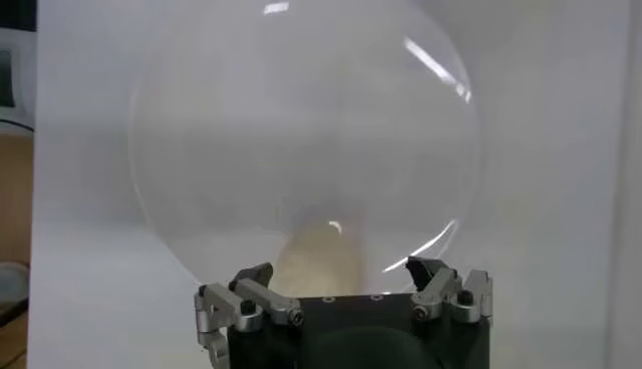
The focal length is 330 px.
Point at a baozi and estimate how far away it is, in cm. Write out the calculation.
Position in the image: (320, 263)
Endpoints: (275, 260), (362, 258)
Size in the image = sqrt((362 - 275)^2 + (260 - 258)^2) = 87 px
Actual size: about 8.5 cm
Distance from the camera = focal length * actual size / size in the image = 330 * 8.5 / 87 = 32.2 cm
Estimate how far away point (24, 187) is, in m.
0.901
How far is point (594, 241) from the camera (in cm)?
37.6
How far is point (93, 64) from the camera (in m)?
0.282
